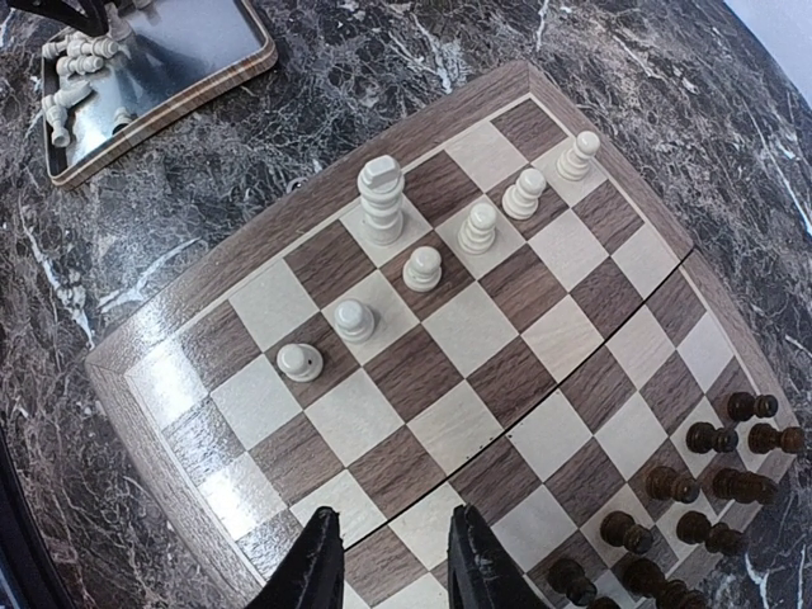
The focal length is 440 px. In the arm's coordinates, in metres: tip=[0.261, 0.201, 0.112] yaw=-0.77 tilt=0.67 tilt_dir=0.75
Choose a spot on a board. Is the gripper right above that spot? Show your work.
Board: pixel (523, 390)
Where the gripper would land: (390, 474)
Gap right in the picture ≈ 0.056 m
Gap up in the picture ≈ 0.034 m
Picture right, in the arm's axes = (cos(yaw), sin(yaw)) = (cos(-0.77), sin(-0.77)) = (0.718, -0.696)
Picture up, in the arm's axes = (-sin(yaw), cos(yaw)) = (0.696, 0.718)
Move = gap right × picture right + gap up × picture up = 0.056 × (0.718, -0.696) + 0.034 × (0.696, 0.718) = (0.064, -0.015) m
Target = tip + move = (0.261, 0.201) + (0.064, -0.015) = (0.325, 0.186) m
Length of the move = √(0.064² + (-0.015)²) = 0.066 m
Lined up (within 0.02 m)? 0.066 ≥ 0.02, so no
